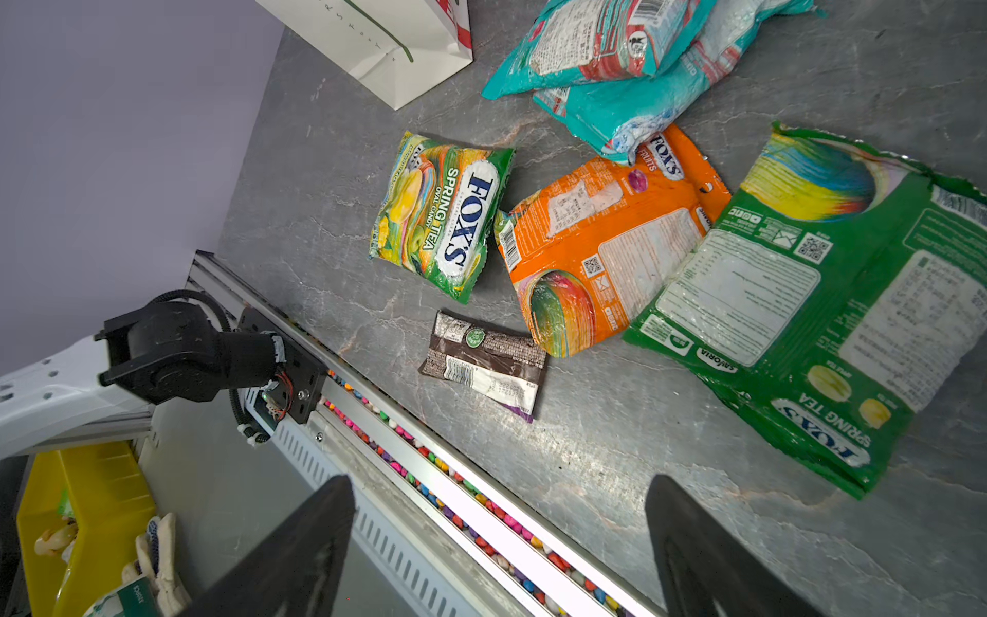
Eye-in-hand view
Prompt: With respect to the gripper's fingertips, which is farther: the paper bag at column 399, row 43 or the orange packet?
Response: the paper bag

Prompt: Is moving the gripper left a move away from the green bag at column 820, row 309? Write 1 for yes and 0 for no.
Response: 1

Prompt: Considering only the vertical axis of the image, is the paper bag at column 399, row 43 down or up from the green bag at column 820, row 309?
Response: up

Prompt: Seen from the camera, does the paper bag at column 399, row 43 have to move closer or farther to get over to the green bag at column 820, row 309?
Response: closer

